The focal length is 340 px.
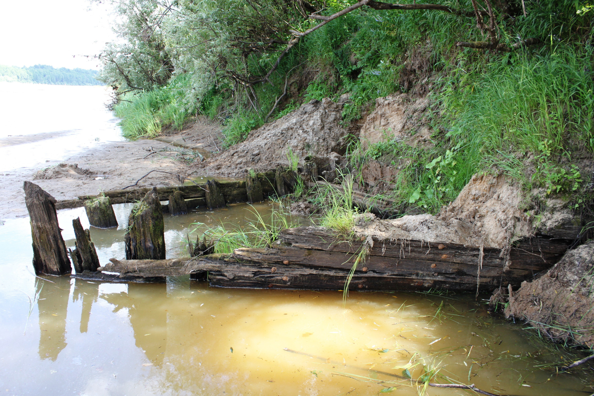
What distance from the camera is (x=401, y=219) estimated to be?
3.81m

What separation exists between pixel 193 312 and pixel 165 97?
12.9m

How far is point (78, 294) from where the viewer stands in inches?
139

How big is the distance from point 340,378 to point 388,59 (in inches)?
226

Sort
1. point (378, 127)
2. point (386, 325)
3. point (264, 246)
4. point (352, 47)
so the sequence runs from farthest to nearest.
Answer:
1. point (352, 47)
2. point (378, 127)
3. point (264, 246)
4. point (386, 325)

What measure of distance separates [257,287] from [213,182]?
2.82 metres

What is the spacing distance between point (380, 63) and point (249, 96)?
15.0 feet

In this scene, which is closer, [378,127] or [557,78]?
[557,78]

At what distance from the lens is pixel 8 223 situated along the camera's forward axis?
5.07 m

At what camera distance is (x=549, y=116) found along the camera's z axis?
10.6 ft

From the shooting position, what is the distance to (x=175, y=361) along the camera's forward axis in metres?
2.62

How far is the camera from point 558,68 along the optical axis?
337 cm

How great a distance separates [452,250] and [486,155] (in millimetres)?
1184

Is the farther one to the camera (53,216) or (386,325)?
(53,216)

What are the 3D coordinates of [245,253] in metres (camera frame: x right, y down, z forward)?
(-0.53, 0.57, 3.46)

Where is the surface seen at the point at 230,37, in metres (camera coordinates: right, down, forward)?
(-1.64, -3.95, 8.28)

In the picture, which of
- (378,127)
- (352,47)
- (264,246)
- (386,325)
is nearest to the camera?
(386,325)

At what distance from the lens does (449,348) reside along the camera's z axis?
8.84 feet

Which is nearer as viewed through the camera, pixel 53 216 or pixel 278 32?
pixel 53 216

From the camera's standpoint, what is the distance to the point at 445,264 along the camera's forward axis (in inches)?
130

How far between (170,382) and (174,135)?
10.6m

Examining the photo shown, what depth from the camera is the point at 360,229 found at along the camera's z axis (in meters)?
3.40

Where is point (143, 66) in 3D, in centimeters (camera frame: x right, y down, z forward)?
(-704, -602, 1542)
